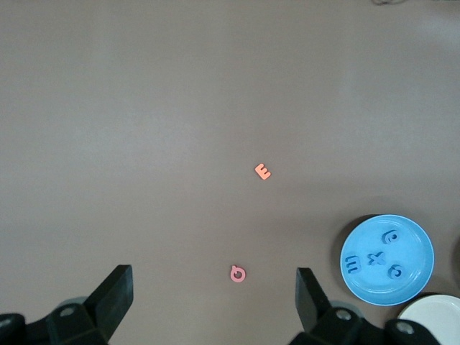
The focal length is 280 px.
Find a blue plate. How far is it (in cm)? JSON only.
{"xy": [387, 256], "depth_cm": 60.4}
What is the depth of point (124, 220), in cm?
61.1
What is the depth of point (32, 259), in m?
0.619
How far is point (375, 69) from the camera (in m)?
0.586
